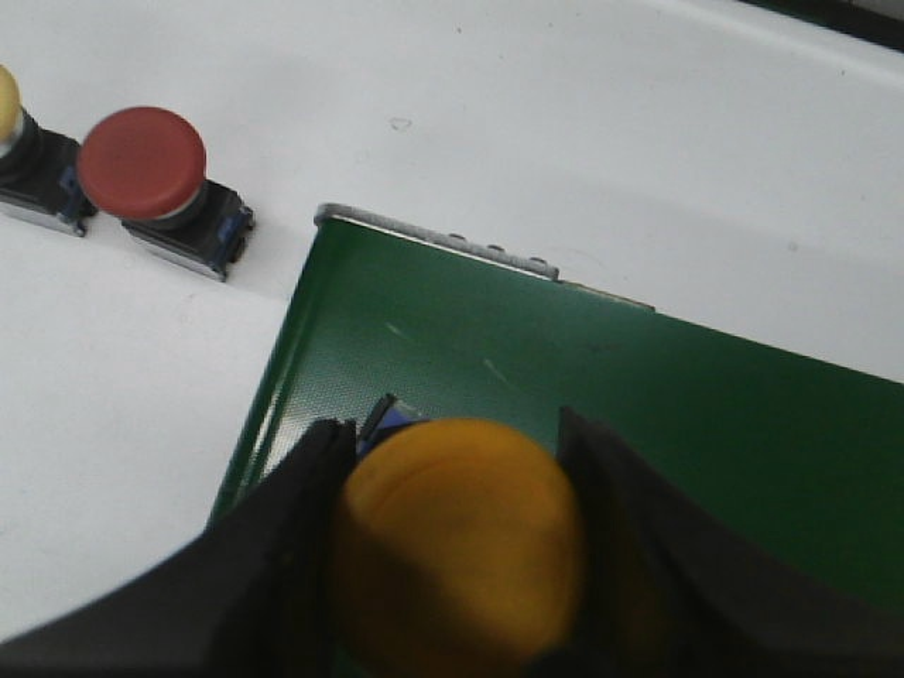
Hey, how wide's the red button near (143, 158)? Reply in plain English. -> The true width of the red button near (143, 158) is 1.5 inches.
